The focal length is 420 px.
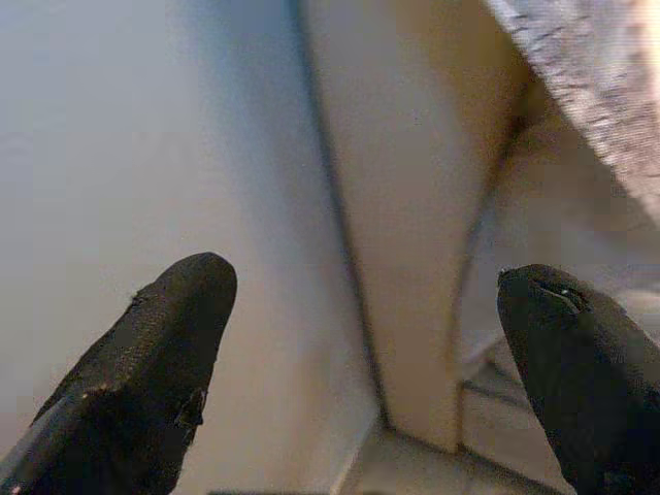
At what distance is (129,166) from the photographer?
0.868ft

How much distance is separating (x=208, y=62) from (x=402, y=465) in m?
0.807

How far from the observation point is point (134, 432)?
62 mm

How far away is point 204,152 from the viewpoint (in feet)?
1.032

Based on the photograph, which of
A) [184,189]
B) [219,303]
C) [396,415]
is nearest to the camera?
[219,303]

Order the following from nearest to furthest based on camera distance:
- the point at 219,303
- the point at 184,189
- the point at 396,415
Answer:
the point at 219,303 → the point at 184,189 → the point at 396,415

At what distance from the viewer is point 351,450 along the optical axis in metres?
0.736

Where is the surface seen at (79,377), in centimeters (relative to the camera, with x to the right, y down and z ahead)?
(-3.7, 1.9, 6.1)

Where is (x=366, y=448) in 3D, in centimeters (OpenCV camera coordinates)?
(6.1, 37.5, 79.2)

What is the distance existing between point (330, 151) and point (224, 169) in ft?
0.413

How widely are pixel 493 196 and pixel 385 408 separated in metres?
0.574

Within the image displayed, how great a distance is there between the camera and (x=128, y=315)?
0.242 ft

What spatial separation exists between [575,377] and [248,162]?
32.0cm

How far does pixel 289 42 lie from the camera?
360 mm

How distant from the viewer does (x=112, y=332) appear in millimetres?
70

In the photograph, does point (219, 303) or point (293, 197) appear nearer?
point (219, 303)

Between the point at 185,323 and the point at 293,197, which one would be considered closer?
the point at 185,323

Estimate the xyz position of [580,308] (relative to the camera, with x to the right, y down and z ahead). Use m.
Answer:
(0.044, 0.011, 0.075)

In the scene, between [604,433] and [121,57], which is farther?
[121,57]

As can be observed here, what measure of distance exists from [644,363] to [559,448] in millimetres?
25

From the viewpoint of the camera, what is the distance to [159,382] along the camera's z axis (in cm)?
6.6

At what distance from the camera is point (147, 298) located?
0.079 metres

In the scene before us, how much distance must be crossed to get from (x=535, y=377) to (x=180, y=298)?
7.1 centimetres
